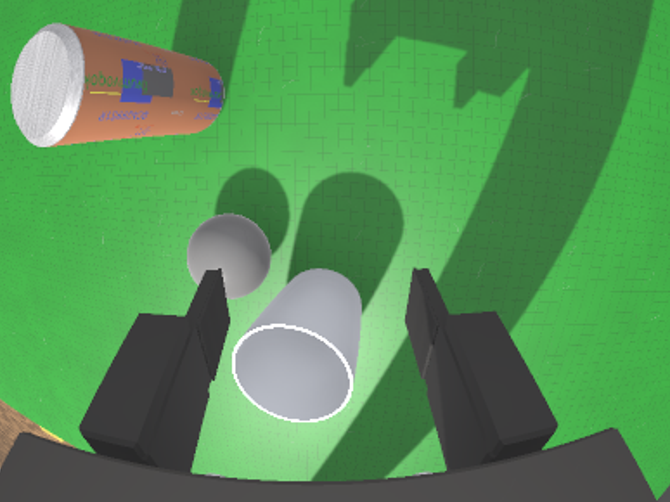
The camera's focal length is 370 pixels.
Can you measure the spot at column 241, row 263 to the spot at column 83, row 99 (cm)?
Roughly 13 centimeters
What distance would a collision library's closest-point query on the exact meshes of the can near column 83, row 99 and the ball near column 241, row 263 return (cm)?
Roughly 6 centimeters
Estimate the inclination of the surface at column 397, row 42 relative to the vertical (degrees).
Roughly 90 degrees
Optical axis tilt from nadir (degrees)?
Roughly 21 degrees
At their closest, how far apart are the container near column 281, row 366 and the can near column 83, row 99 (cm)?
Roughly 12 centimeters
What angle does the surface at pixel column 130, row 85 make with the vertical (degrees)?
Roughly 0 degrees
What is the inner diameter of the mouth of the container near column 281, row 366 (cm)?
Roughly 6 centimeters
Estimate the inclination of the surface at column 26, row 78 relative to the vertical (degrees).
Roughly 90 degrees
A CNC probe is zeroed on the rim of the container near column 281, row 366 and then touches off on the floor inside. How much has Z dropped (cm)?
Roughly 8 centimeters
